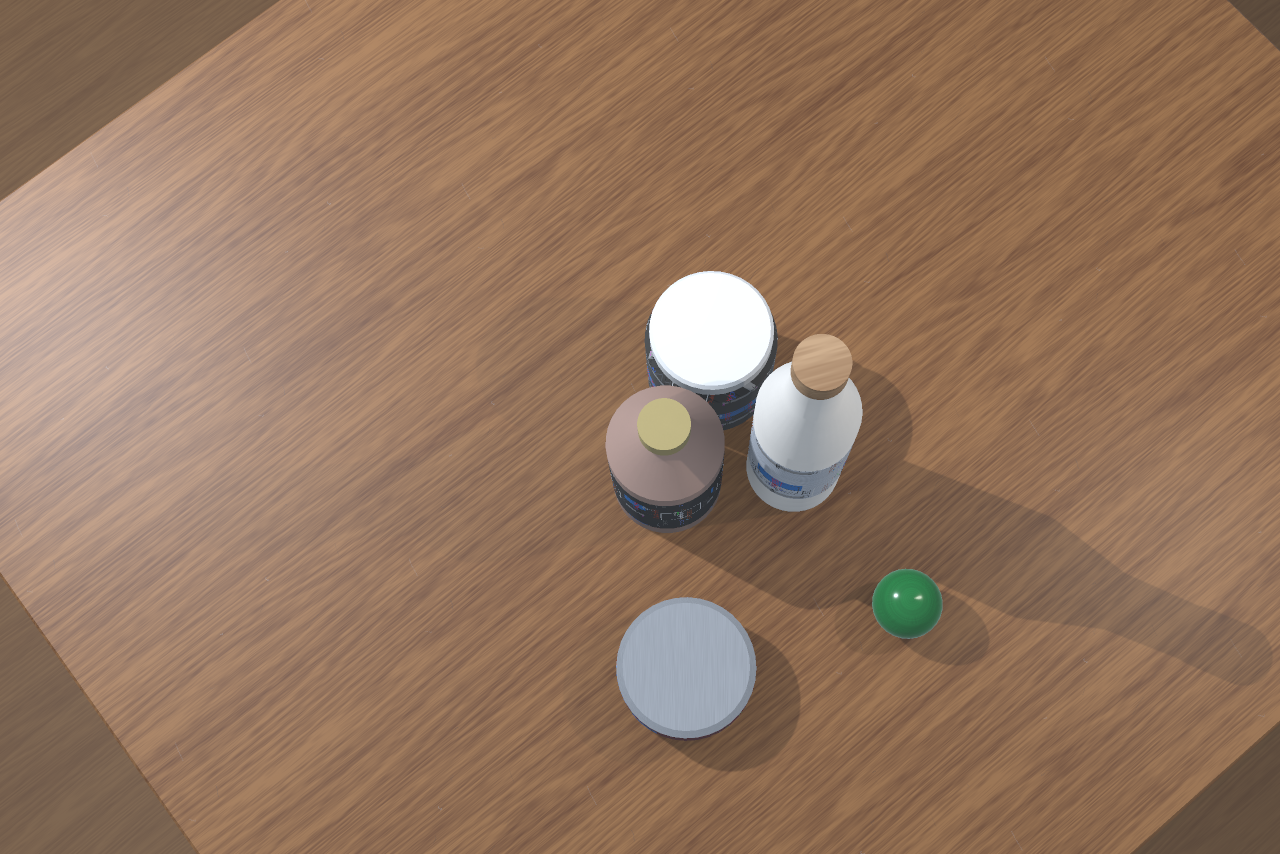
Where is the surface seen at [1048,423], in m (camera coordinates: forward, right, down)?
(1.011, 0.264, -0.002)

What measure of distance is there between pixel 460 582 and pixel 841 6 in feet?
1.565

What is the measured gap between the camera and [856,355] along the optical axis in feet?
3.367

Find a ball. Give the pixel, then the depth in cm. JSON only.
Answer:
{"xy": [907, 603], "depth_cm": 94.2}

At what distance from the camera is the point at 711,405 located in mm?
947

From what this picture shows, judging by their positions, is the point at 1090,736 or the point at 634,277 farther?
the point at 634,277

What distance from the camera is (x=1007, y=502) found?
999 mm

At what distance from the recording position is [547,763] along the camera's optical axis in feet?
3.171

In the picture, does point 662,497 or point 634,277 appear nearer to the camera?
point 662,497

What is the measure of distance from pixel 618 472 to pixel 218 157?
0.388 metres

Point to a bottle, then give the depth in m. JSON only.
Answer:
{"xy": [804, 426], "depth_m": 0.840}

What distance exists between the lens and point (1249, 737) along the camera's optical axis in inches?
37.71

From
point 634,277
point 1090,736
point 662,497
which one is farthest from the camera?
point 634,277

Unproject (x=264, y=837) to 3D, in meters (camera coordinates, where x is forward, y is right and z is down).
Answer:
(0.961, -0.231, 0.252)

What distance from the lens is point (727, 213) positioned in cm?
105.4

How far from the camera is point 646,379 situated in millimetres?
1027

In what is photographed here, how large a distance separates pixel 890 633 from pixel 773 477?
0.126 m

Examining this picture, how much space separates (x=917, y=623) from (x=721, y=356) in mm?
201

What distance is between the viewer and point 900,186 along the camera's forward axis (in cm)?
105.5
